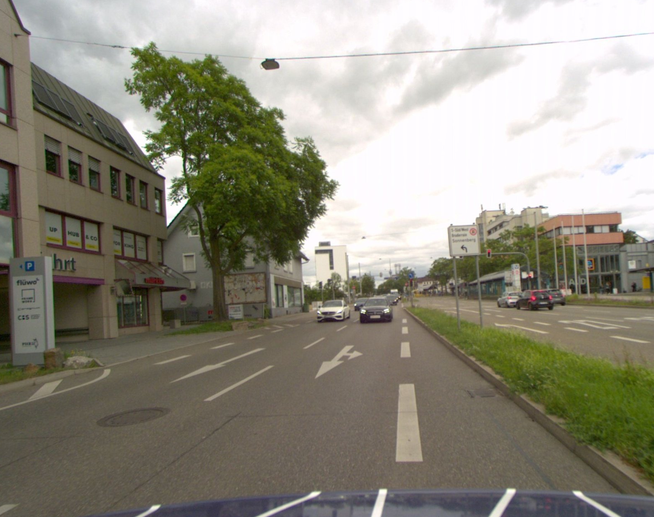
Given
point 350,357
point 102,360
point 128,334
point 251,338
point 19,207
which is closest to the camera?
point 350,357

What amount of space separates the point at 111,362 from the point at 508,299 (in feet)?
94.8

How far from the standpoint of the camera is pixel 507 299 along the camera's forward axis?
102ft

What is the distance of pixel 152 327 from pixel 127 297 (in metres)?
2.41

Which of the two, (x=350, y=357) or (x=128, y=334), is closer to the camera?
(x=350, y=357)

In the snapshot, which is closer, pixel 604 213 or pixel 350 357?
pixel 350 357

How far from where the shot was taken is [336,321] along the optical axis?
25540mm

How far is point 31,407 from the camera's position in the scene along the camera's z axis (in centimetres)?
711

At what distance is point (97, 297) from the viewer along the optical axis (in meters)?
21.5

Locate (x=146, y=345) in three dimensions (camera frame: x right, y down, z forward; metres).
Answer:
(-7.49, 3.78, 17.17)

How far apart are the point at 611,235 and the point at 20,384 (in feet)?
285

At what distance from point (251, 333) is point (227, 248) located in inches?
360

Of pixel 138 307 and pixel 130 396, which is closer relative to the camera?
pixel 130 396

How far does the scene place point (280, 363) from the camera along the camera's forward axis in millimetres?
10120

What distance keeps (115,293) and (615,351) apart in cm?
2292

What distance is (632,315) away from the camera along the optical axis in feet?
50.1

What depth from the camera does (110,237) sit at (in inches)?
883

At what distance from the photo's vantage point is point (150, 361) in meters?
11.8

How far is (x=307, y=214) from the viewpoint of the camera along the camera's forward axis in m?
23.5

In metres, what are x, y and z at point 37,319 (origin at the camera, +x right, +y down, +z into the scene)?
(-7.62, 1.74, 11.41)

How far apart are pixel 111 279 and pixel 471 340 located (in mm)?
19783

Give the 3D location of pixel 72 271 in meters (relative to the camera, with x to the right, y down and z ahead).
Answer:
(-11.64, 0.77, 19.85)

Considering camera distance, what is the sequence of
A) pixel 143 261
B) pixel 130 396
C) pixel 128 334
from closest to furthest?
pixel 130 396 < pixel 128 334 < pixel 143 261
